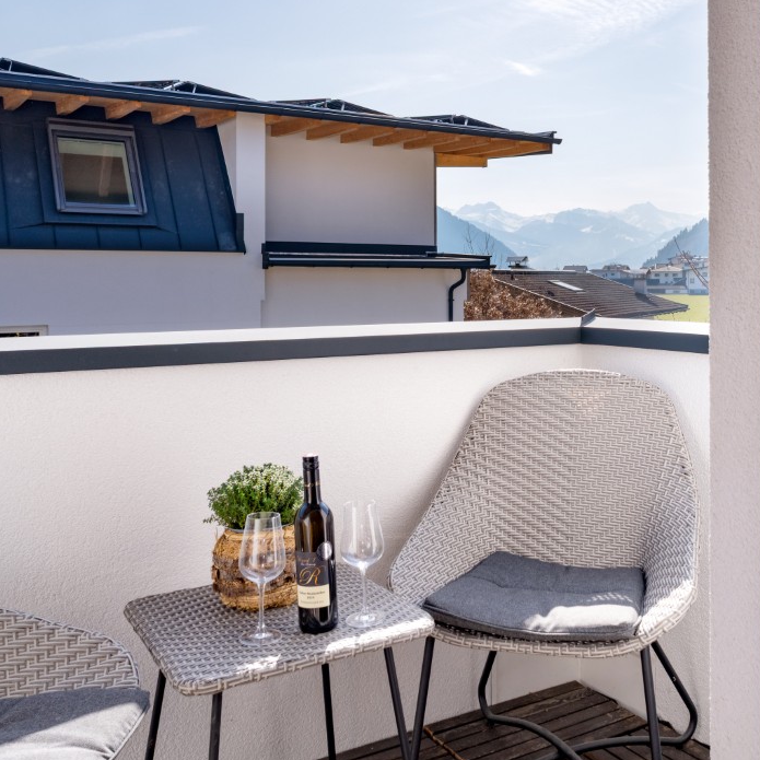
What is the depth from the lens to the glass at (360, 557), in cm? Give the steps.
Opposite edges: (363, 502), (356, 627)
Real size parallel to the image plane ≈ 23.6 cm
Size in the image = √((363 - 356)² + (627 - 502)²) = 125 px
Focal length ≈ 890 px
Distance from the camera = focal length · real size / size in the image = 890 · 23.6 / 125 = 168.0 cm
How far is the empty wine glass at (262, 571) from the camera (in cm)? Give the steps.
Opposite edges: (261, 511), (261, 644)
Real size parallel to the image plane ≈ 23.8 cm
Size in the image = 644 - 511 = 133 px
Distance from the camera = focal length · real size / size in the image = 890 · 23.8 / 133 = 159.3 cm
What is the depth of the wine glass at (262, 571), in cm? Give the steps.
Opposite edges: (261, 511), (261, 644)
Real size parallel to the image plane ≈ 23.9 cm
Size in the image = 644 - 511 = 133 px
Distance from the camera = focal length · real size / size in the image = 890 · 23.9 / 133 = 159.9 cm
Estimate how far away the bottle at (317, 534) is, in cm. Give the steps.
Opposite edges: (310, 455), (318, 633)
Real size parallel to the image plane ≈ 32.9 cm
Size in the image = √((318 - 310)² + (633 - 455)²) = 178 px
Distance from the camera = focal length · real size / size in the image = 890 · 32.9 / 178 = 164.5 cm
